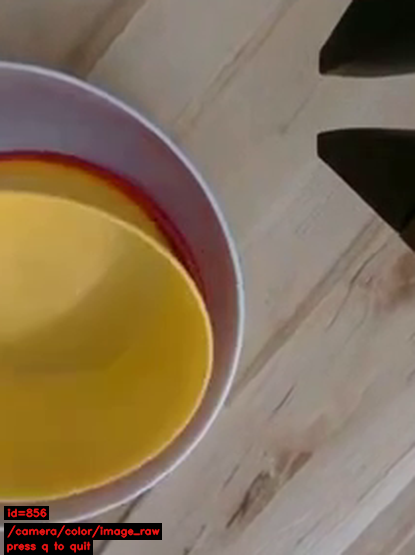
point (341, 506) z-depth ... 31.0 centimetres
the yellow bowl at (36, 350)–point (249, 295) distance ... 8.7 centimetres
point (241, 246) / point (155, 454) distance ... 8.7 centimetres
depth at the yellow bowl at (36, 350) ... 25.7 centimetres
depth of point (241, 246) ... 26.6 centimetres
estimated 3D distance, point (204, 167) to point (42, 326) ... 8.9 centimetres
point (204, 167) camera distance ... 25.4 centimetres
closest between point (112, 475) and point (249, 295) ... point (112, 475)
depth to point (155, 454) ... 22.4 centimetres
